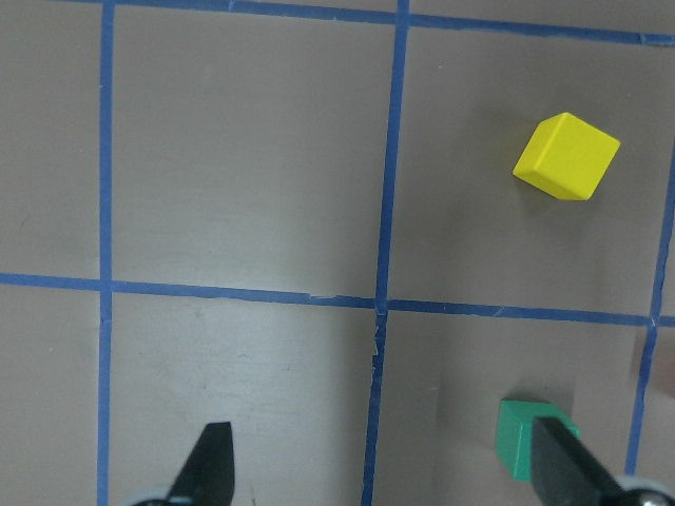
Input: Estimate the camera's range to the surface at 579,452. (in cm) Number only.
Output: 12.2
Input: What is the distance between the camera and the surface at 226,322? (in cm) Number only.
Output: 42.7
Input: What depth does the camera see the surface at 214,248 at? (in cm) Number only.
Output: 42.0
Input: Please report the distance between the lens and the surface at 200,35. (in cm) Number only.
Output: 40.0
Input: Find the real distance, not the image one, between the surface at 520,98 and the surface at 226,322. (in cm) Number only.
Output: 31.4
